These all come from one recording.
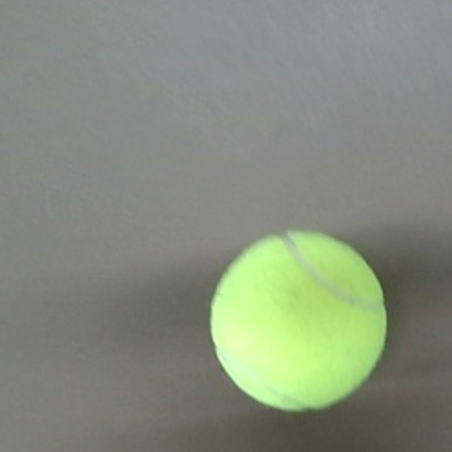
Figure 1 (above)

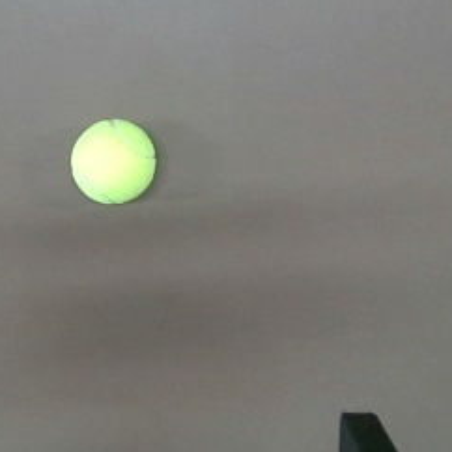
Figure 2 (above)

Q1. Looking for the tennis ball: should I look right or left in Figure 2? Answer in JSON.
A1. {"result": "left"}

